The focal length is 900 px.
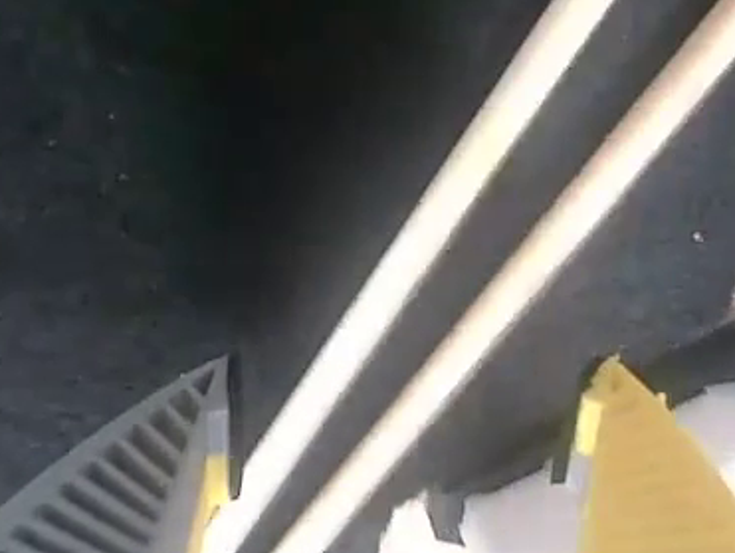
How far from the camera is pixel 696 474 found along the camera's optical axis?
4.14 inches

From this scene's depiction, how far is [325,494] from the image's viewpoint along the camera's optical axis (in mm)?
162

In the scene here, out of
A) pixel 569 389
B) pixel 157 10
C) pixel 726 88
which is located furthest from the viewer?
pixel 569 389

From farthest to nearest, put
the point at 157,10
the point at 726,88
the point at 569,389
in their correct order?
the point at 569,389 → the point at 726,88 → the point at 157,10

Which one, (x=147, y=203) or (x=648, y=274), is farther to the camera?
(x=648, y=274)

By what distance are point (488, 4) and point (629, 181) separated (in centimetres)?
3.7

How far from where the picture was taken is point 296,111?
4.45 inches

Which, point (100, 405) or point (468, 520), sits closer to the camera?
point (100, 405)

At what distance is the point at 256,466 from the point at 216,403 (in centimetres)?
4.0

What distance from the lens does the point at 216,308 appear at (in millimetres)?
129

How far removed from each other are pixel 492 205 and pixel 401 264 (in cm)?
1.6

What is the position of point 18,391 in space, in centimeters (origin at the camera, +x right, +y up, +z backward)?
(-5.2, -1.7, -13.2)

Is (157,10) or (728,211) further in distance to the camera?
(728,211)

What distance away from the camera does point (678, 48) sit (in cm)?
12.0

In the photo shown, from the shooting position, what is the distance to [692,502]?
100 millimetres

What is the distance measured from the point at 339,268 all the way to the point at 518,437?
2.09 inches

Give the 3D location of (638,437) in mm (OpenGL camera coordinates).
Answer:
(33, -20, -113)

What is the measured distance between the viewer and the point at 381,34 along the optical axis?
4.29 inches

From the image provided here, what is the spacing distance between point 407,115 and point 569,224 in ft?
0.11

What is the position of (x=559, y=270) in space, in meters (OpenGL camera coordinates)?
(0.030, 0.001, -0.140)

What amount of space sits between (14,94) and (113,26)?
0.58 inches

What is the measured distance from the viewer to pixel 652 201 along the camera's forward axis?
13.5 centimetres

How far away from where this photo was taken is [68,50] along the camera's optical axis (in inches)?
4.05
